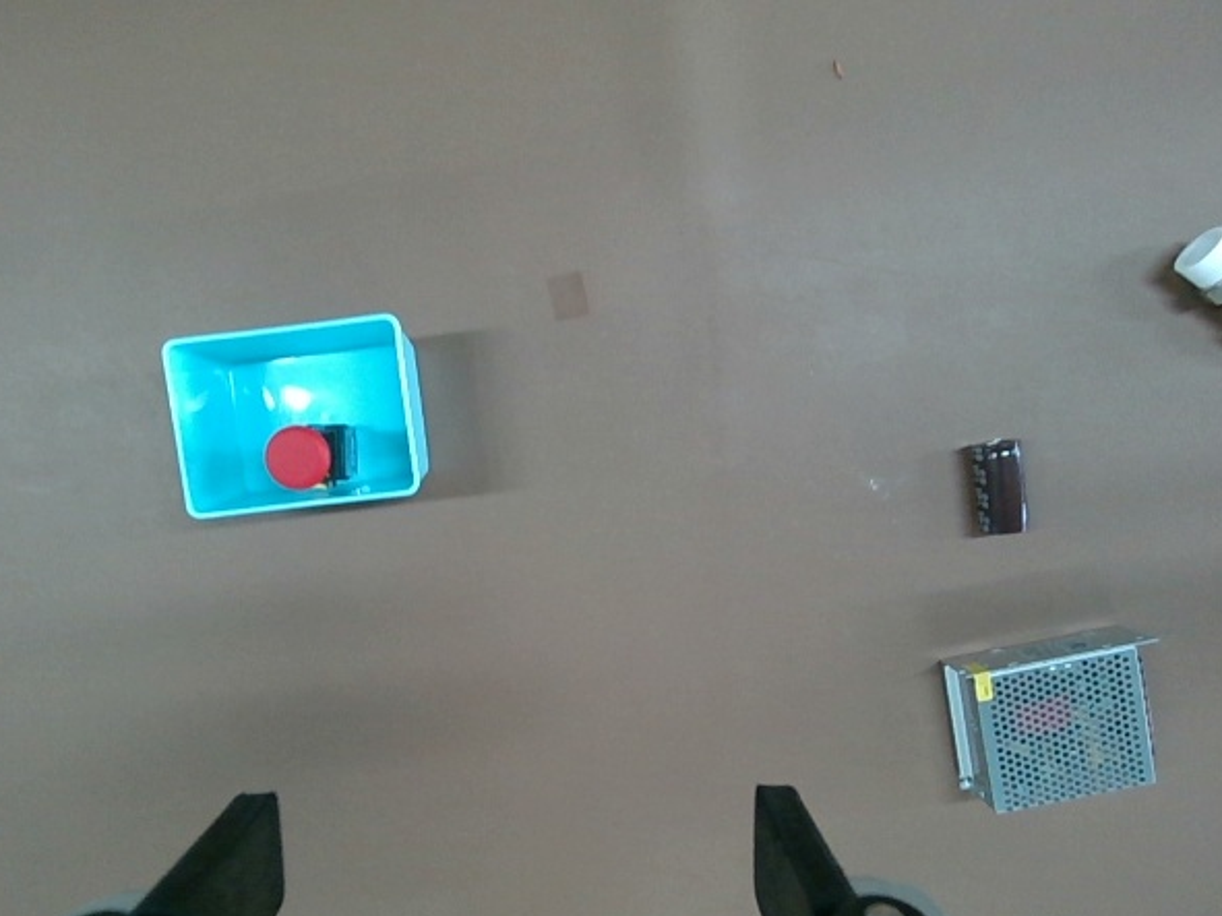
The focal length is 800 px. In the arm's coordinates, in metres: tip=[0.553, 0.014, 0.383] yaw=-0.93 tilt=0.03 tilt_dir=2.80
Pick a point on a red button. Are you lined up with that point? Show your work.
Red button: pixel (294, 458)
Spot straight below the gripper: (571, 537)
Error right in the image ≈ -0.161 m
Error up in the image ≈ 0.062 m
Image right, in the arm's axes = (cos(yaw), sin(yaw)) = (cos(-0.93), sin(-0.93)) = (0.598, -0.802)
Image up, in the arm's axes = (-sin(yaw), cos(yaw)) = (0.802, 0.598)
Move = error right · image right + error up · image up = -0.161 · (0.598, -0.802) + 0.062 · (0.802, 0.598) = (-0.047, 0.166) m
Target = tip + move = (0.553, 0.014) + (-0.047, 0.166) = (0.506, 0.180) m
Distance to move = √((-0.047)² + 0.166²) = 0.173 m
Lined up (within 0.02 m)? 0.173 ≥ 0.02, so no
